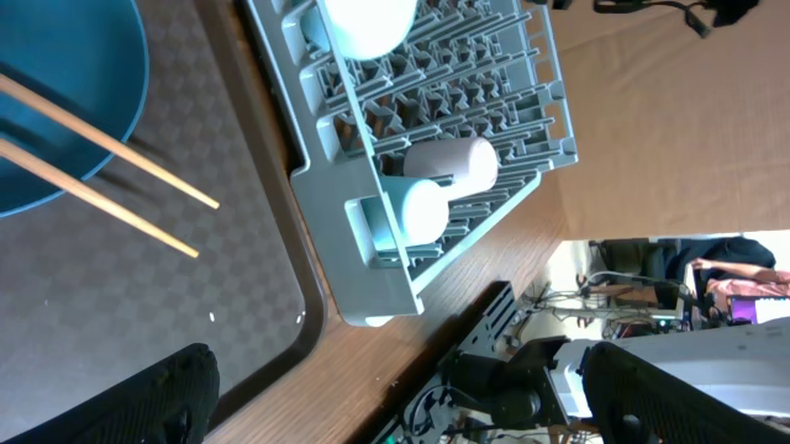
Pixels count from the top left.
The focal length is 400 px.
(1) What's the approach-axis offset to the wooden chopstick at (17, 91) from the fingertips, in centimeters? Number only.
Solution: 13.7
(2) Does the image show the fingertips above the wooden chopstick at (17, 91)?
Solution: no
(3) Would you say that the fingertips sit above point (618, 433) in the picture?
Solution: yes
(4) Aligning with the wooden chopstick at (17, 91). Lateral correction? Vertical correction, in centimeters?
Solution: 19.1 to the left, then 4.3 up
